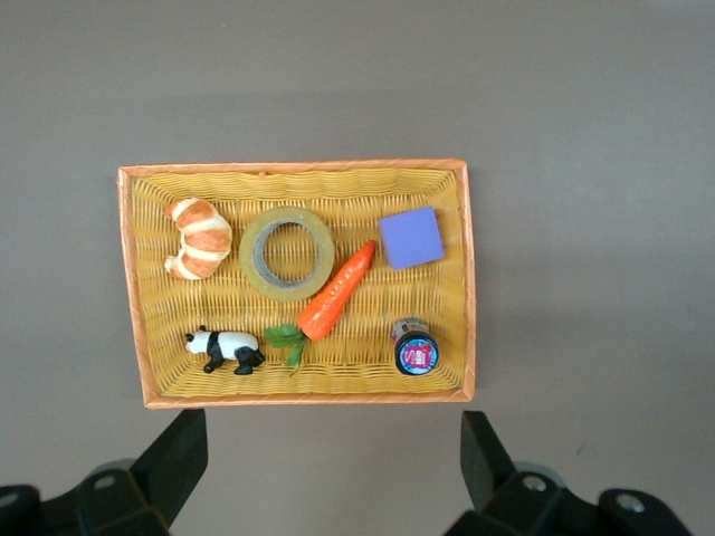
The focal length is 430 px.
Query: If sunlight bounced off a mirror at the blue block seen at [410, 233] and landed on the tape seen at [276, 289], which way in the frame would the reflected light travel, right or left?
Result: left
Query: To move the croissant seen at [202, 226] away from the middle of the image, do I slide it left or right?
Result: left
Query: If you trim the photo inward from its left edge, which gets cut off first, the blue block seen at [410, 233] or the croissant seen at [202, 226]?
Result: the croissant
